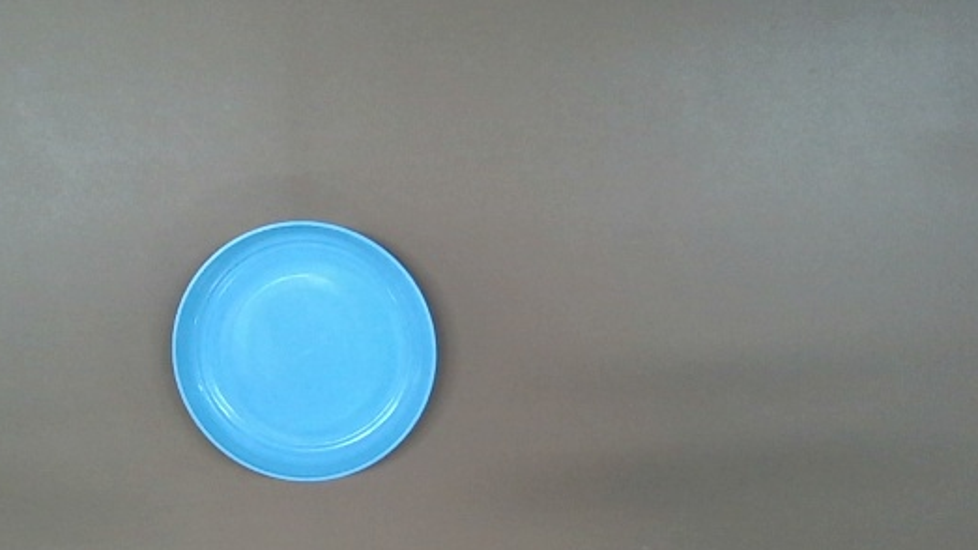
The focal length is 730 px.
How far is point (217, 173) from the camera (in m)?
0.544
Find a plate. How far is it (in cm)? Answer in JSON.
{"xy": [305, 350], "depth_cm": 56.6}
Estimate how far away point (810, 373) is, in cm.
56.7
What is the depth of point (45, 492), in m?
0.597
